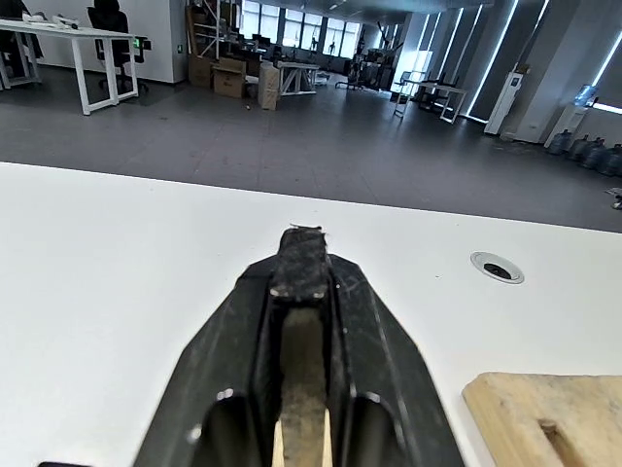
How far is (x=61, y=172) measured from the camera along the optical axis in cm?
33.3

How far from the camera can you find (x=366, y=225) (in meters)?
0.363

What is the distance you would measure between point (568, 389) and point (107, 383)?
0.274 meters

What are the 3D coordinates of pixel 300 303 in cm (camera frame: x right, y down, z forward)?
(-0.2, 1.2, 6.3)

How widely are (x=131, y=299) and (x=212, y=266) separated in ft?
0.210

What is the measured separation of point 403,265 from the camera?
1.011 feet

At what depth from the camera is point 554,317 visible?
0.281 meters

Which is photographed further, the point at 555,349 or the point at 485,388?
the point at 555,349

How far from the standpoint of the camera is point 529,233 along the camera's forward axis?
1.393ft

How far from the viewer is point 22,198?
0.934 ft

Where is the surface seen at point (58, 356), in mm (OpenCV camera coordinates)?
(-148, 63, 172)

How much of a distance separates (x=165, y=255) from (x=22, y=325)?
0.331 ft

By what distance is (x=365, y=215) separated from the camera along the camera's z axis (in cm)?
38.4

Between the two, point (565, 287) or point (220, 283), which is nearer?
point (220, 283)

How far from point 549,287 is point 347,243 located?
8.94 inches

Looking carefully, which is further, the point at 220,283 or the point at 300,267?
the point at 220,283

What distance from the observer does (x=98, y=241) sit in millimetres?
256
